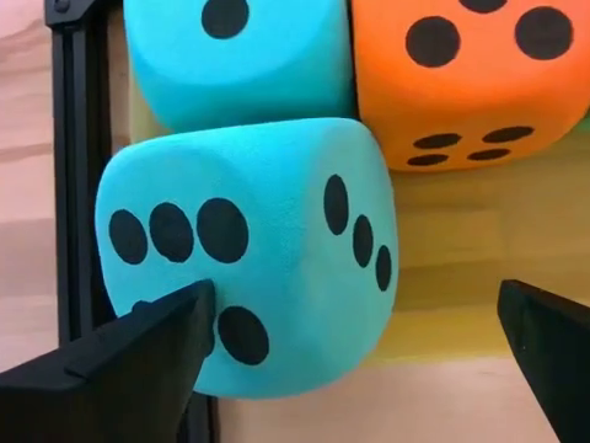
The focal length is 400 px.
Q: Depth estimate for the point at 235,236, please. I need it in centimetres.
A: 10.6 cm.
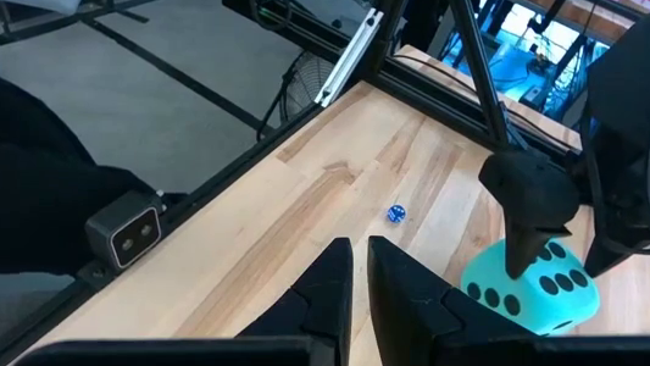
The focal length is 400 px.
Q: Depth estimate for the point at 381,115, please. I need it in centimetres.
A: 56.6 cm.
